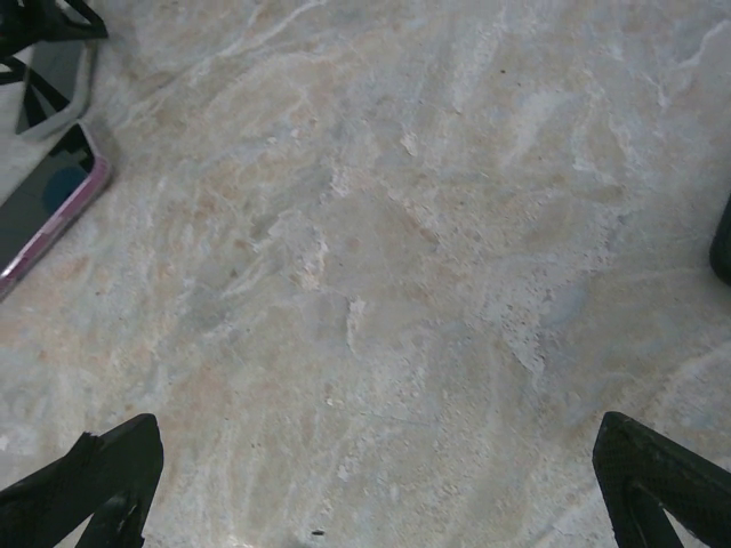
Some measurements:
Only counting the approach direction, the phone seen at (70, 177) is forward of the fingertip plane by 23.8 centimetres.
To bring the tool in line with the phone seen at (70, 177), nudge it left.
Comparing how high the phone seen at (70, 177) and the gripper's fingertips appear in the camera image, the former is higher.
